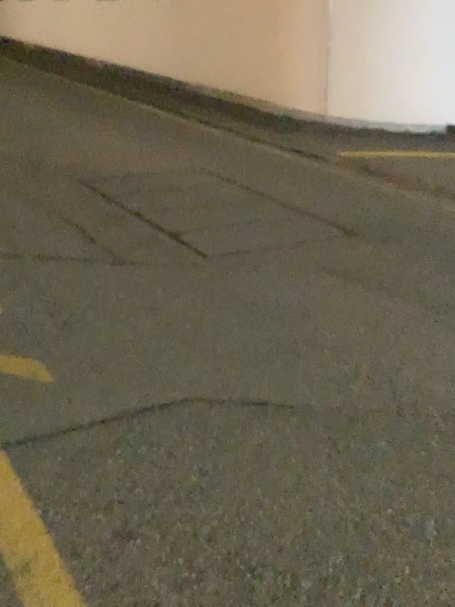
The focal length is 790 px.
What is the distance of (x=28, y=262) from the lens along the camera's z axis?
455 centimetres

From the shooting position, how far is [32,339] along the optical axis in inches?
141

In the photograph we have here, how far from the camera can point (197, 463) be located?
2.75 m

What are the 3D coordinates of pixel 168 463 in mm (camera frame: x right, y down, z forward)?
(-205, 553, 2742)

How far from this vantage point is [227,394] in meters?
3.22

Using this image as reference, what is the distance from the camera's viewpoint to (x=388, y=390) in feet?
10.8

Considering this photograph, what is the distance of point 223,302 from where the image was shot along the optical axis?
4.12m

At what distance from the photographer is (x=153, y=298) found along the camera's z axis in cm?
412

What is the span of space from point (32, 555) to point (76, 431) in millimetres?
703

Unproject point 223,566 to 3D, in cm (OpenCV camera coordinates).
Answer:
(-1, 74, 227)

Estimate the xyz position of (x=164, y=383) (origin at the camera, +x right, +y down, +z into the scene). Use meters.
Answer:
(-0.26, 0.33, 3.28)

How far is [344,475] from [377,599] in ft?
1.91

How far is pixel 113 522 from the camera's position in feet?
7.94

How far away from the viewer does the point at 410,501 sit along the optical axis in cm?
259
